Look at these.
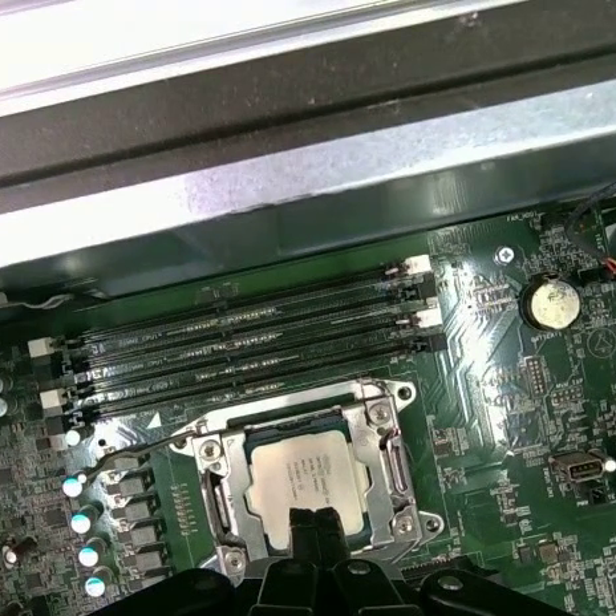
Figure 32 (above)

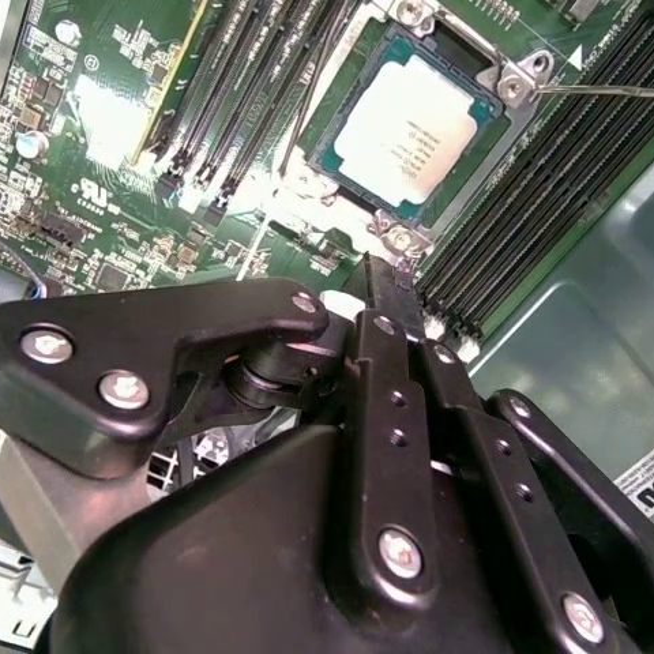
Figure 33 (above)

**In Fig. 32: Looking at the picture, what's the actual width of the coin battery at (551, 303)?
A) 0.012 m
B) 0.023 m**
B

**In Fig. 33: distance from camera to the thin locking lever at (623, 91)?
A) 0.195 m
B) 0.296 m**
A

